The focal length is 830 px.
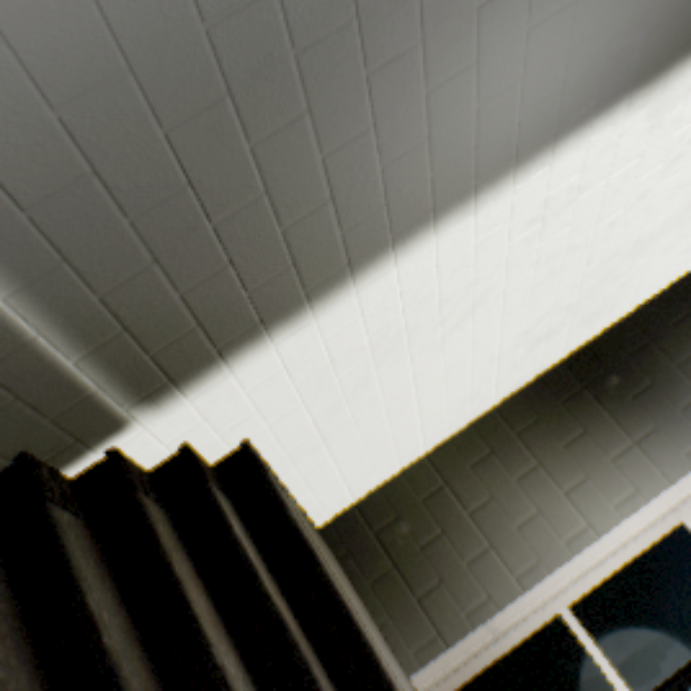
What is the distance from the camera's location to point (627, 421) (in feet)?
16.4

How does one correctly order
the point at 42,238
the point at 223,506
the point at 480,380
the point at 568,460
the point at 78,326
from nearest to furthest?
the point at 42,238 → the point at 78,326 → the point at 223,506 → the point at 480,380 → the point at 568,460

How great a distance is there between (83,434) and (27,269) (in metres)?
0.86

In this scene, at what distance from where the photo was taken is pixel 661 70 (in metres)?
2.85

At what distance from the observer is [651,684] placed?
15.4 feet

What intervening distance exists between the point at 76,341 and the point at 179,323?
0.32 meters

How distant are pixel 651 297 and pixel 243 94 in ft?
13.4

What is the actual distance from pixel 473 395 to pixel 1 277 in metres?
3.29

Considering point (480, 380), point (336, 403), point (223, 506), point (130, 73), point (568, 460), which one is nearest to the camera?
point (130, 73)

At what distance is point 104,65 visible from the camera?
145 centimetres

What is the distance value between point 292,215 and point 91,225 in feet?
2.03

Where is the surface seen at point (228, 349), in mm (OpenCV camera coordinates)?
(-381, -3, 2628)

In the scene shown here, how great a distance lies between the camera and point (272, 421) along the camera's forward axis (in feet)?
10.9

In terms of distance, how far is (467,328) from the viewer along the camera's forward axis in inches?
149

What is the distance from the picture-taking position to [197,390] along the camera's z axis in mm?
2731

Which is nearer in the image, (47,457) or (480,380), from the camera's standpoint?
(47,457)

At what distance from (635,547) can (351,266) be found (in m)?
3.03

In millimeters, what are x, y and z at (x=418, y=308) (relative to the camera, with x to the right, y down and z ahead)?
(274, -167, 3267)

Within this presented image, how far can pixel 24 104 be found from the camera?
1418mm

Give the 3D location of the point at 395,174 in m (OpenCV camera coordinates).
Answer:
(0.14, -0.51, 2.37)

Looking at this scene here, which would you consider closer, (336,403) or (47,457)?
(47,457)

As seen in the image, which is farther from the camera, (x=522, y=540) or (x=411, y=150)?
(x=522, y=540)

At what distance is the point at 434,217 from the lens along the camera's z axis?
8.97 ft
